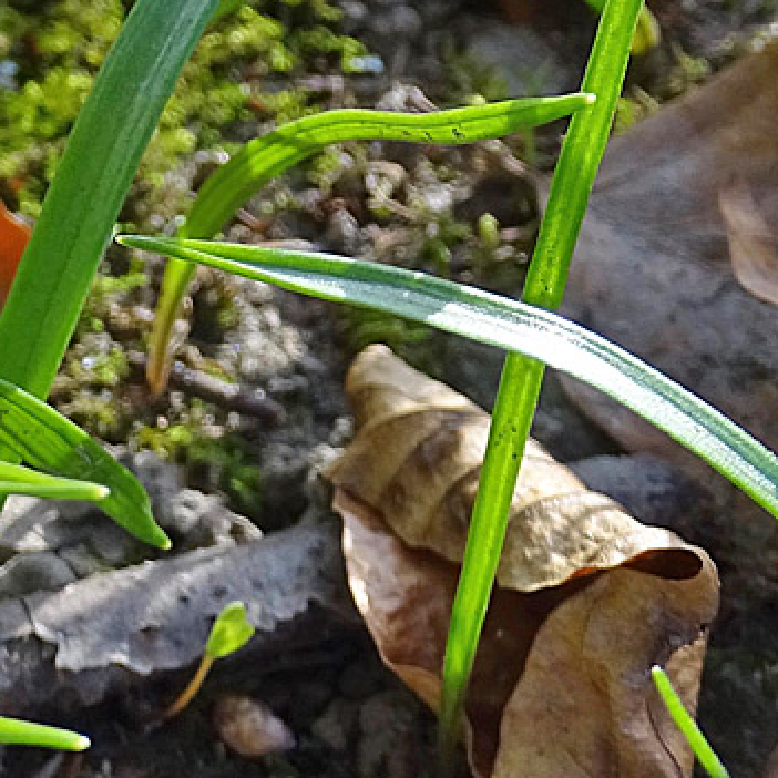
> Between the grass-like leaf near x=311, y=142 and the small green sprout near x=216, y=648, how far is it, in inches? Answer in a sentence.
Between the small green sprout near x=216, y=648 and the grass-like leaf near x=311, y=142, the distance is 3.2 inches.
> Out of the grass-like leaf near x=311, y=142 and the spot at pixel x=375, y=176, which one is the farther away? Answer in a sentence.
When the grass-like leaf near x=311, y=142 and the spot at pixel x=375, y=176 are compared by camera distance, the farther is the spot at pixel x=375, y=176.
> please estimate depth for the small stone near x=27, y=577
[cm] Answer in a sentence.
The z-distance from the camera to the small stone near x=27, y=577 is 35.3 centimetres.
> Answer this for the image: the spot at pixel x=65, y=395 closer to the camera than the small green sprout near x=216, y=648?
no
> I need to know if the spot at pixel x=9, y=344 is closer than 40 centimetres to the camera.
yes
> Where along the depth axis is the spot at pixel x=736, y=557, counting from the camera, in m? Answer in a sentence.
Measured from the camera, the spot at pixel x=736, y=557 is 0.361 metres away.
